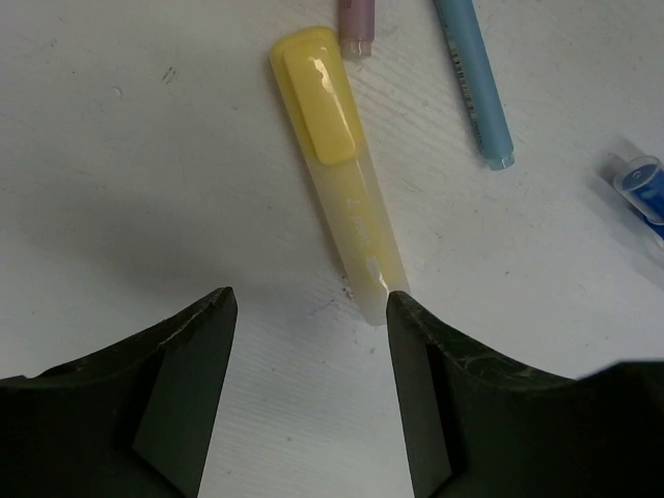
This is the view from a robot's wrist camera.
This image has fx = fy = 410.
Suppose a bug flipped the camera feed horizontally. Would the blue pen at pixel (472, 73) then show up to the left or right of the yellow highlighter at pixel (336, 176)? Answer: left
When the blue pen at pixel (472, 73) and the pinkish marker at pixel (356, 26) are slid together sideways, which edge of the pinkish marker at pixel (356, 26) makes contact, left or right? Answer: right
